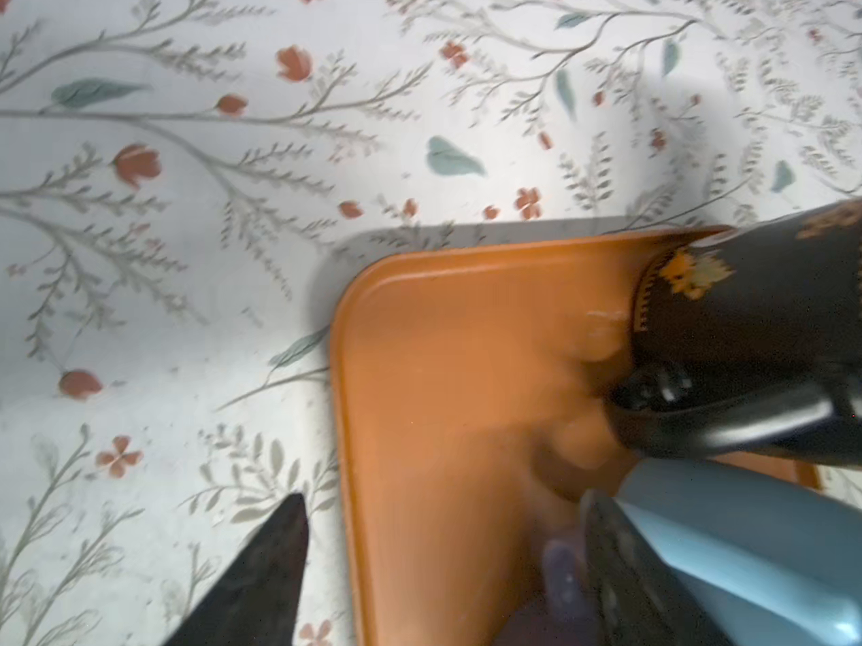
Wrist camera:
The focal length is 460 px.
Q: If you read the photo like a line of Hebrew text, does the black mug located at x=841, y=332 come before or after the middle?
A: before
Q: If you ran np.fliplr on the photo, which side would the blue mug located at x=818, y=585 appear on, left or right?
A: left
Q: The blue mug located at x=818, y=585 sits toward which compass direction, east or west, if this photo was taken with the camera level and looking north?
A: east
Q: Which half of the photo would you search to find the black mug located at x=841, y=332, left or right?
A: right
